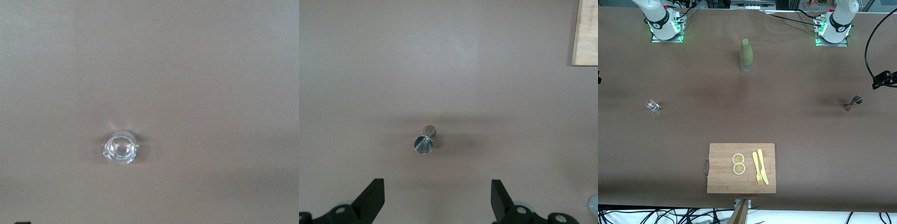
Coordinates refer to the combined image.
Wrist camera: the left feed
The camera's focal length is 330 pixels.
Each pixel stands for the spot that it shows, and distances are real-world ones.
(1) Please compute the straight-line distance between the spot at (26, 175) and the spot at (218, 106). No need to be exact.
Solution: 358 millimeters.
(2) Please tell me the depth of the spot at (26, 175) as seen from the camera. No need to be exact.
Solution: 578 millimeters.
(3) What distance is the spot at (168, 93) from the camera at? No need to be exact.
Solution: 555 millimeters.
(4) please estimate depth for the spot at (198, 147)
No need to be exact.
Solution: 568 millimeters.
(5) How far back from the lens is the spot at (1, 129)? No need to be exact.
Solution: 566 millimeters.
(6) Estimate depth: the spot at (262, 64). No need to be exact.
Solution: 547 millimeters.
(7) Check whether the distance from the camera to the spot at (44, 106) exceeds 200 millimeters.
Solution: Yes.
